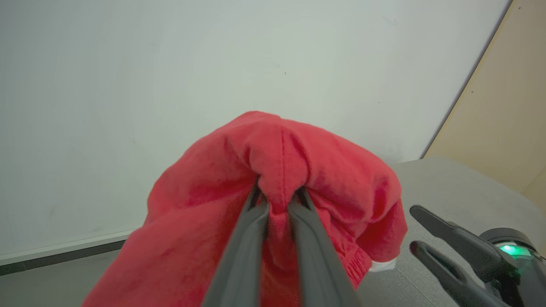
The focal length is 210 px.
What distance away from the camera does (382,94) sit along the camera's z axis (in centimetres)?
79.7

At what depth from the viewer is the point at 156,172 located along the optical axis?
1.912 ft

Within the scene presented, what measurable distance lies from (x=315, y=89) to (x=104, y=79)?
0.601 meters

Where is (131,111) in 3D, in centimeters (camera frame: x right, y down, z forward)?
(-33.6, -12.1, 48.3)

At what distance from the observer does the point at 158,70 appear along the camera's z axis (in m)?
0.473

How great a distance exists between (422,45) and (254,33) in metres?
0.654

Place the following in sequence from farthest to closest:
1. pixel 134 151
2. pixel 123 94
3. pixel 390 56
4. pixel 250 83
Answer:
pixel 390 56 → pixel 250 83 → pixel 134 151 → pixel 123 94

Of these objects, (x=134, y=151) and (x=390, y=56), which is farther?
(x=390, y=56)

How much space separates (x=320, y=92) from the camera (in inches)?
29.89

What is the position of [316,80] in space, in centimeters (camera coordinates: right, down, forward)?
(14.9, -28.8, 72.4)

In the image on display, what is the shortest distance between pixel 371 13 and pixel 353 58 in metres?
0.150

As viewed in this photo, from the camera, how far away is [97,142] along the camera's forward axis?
1.556 feet

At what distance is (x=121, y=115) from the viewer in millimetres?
476

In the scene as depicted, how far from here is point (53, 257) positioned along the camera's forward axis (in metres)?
0.495

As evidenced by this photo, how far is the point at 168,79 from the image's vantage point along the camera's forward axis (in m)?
0.492

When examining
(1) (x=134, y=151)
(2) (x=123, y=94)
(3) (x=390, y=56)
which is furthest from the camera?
(3) (x=390, y=56)

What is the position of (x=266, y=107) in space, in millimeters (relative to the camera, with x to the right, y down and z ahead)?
(-23, -179, 672)

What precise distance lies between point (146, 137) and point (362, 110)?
74.0 centimetres

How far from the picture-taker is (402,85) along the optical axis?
815 millimetres

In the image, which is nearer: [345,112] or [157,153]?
[157,153]

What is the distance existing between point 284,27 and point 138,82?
404 millimetres

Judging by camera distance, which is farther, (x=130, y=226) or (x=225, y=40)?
(x=130, y=226)

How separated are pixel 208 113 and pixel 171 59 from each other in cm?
15.8
